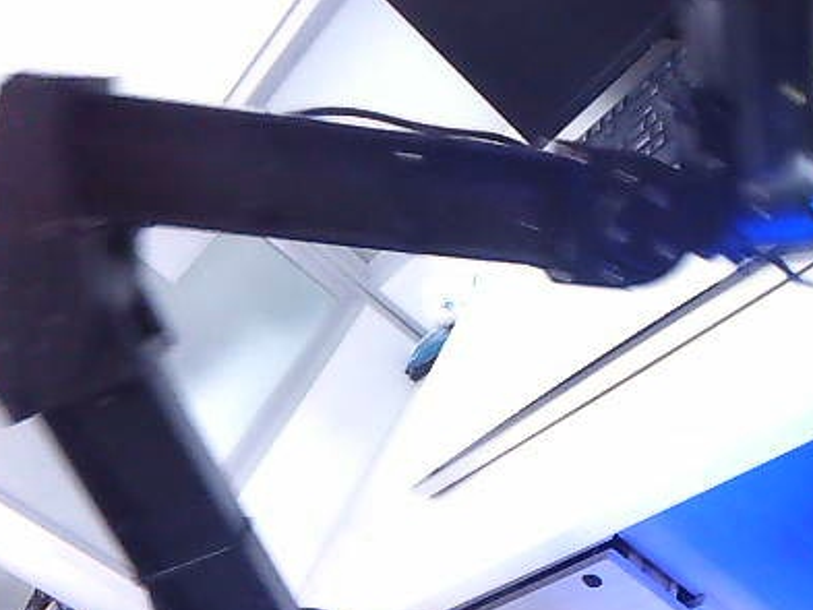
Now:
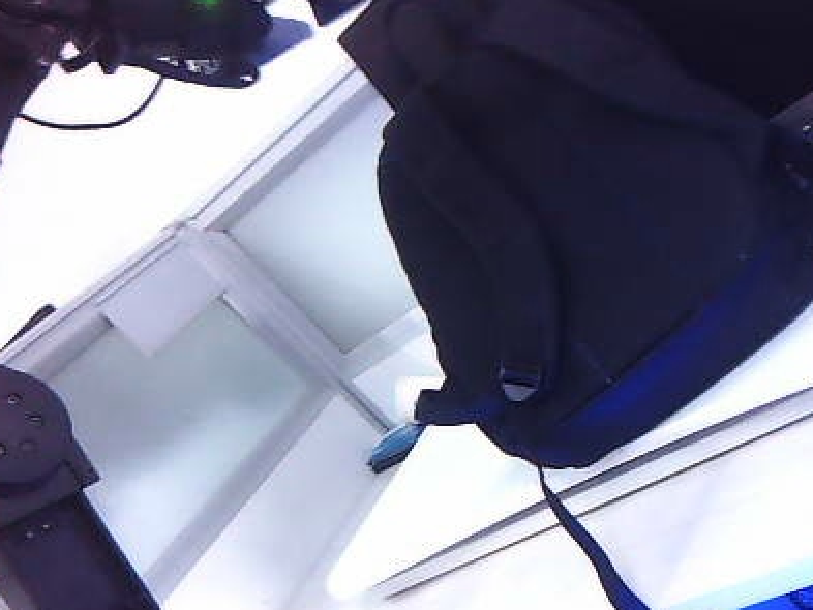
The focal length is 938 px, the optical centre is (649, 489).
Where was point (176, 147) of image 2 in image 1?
[173, 65]
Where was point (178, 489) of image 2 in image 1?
[222, 411]
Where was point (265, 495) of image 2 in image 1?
[308, 411]
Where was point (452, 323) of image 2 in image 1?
hidden
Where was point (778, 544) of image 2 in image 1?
[806, 388]
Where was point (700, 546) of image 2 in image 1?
[727, 403]
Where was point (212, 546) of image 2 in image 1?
[261, 465]
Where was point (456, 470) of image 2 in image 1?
[485, 362]
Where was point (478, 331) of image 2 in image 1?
hidden
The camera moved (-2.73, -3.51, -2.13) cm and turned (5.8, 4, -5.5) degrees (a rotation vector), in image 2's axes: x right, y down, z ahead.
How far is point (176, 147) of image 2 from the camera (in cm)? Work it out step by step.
Match in image 1: (173, 65)
Lens distortion: small
With the camera's turn undone = (173, 65) rotated by (-5.8, -4, 5.5) degrees = (149, 116)
Parallax in y = 116 - 147 = -31 px
Pixels from centre = 116 - 489 = -373 px
Depth = (focal length * move down - pixels from centre * move ahead) / parallax = (938 * (-3.51) - (-373) * (-2.13)) / (-31) = (-3292.38 - 794.49) / (-31) = -4086.87 / (-31) = 131.8 cm
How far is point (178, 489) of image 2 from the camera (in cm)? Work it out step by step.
Match in image 1: (222, 411)
Lens distortion: small
With the camera's turn undone = (222, 411) rotated by (-5.8, -4, 5.5) degrees = (148, 460)
Parallax in x = 148 - 178 = -30 px
Pixels from centre = 148 - 649 = -501 px
Depth = (focal length * move right - pixels from centre * move ahead) / parallax = (938 * (-2.73) - (-501) * (-2.13)) / (-30) = (-2560.74 - 1067.13) / (-30) = -3627.87 / (-30) = 120.9 cm
